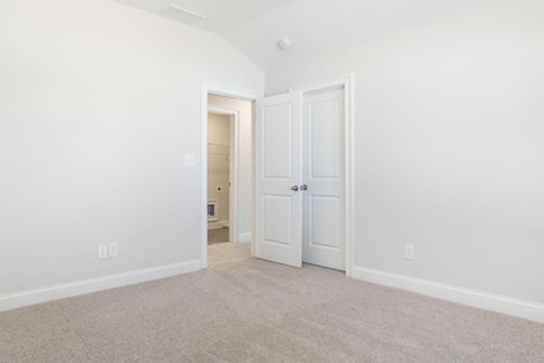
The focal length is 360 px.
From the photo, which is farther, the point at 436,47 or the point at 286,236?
the point at 286,236

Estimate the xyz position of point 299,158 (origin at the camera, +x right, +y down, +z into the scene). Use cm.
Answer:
(34, -26, 403)

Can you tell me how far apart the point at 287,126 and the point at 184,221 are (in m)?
1.53

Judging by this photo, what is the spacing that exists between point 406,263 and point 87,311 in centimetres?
262

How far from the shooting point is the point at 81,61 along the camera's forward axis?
11.2ft

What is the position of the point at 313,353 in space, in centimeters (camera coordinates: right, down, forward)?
(26, 100, 211)

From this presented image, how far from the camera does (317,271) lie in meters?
3.85

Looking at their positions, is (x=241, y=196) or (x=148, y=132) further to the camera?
(x=241, y=196)

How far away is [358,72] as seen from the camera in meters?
3.51

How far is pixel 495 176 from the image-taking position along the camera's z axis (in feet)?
8.35

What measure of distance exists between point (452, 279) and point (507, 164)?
105cm

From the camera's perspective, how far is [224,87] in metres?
4.26

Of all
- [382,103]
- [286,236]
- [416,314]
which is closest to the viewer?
[416,314]

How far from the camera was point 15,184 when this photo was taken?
124 inches

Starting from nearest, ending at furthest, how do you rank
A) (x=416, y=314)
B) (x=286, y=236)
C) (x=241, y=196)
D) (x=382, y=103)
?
(x=416, y=314) → (x=382, y=103) → (x=286, y=236) → (x=241, y=196)

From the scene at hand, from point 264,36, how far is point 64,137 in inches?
84.3

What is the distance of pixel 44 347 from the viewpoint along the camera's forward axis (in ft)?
7.91

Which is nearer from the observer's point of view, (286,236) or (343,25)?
(343,25)

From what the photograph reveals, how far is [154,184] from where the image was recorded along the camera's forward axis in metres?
3.84

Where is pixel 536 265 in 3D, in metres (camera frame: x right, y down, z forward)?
(1.91, 0.60, 2.34)

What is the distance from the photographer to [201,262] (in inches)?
161

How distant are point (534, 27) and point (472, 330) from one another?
86.3 inches

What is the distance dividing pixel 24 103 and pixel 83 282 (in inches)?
61.4
